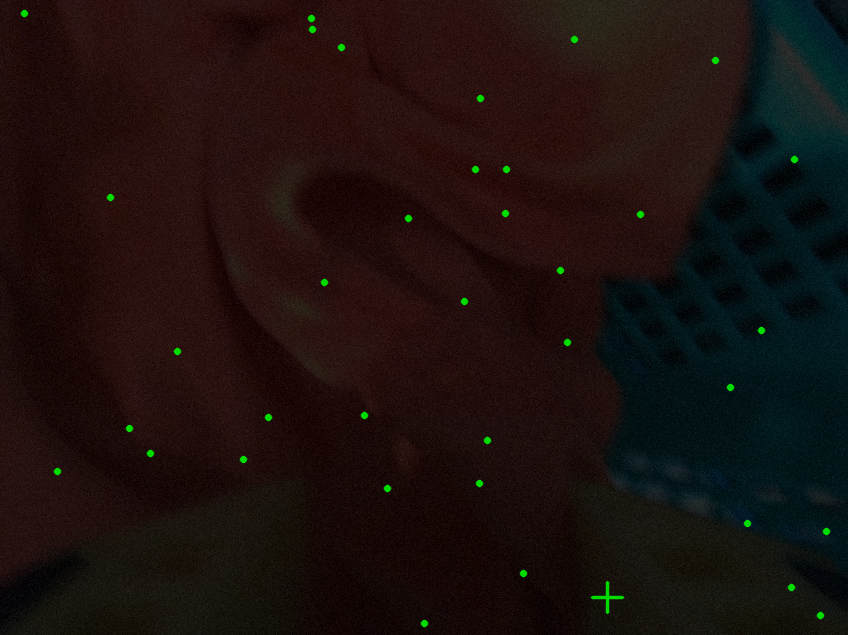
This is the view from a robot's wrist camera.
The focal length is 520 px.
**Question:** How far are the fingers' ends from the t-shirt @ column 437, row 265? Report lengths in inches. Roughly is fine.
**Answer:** 2 inches.

